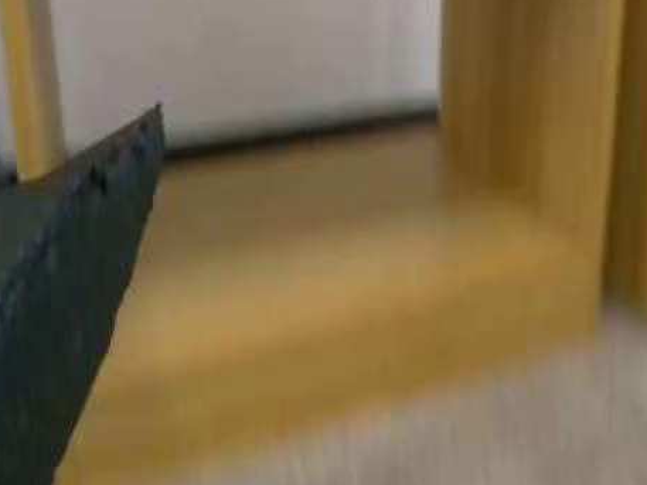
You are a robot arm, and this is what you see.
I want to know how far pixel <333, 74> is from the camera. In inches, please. Pixel <333, 74> sits about 48.0 inches away.
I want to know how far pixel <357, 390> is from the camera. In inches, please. Pixel <357, 390> sits about 26.9 inches away.
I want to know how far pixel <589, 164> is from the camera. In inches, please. Pixel <589, 164> sits about 27.8 inches away.
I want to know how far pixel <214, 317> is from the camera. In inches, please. Pixel <214, 317> sits about 27.1 inches away.
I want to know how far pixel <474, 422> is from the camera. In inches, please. Pixel <474, 422> sits about 27.7 inches away.
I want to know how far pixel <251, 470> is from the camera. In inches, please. Pixel <251, 470> sits about 26.4 inches away.
